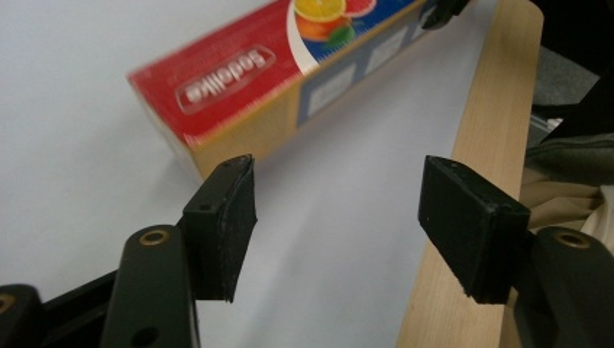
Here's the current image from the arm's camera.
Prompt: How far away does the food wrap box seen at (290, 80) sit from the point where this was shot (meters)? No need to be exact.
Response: Approx. 0.16 m

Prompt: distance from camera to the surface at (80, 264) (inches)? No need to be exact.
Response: Approx. 7 in

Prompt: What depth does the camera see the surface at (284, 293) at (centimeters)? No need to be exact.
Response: Approx. 18 cm

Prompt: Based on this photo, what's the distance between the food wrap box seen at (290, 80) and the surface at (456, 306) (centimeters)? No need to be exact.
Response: Approx. 19 cm

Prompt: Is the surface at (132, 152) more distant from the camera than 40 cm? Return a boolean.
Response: False

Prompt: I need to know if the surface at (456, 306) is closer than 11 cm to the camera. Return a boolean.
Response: False

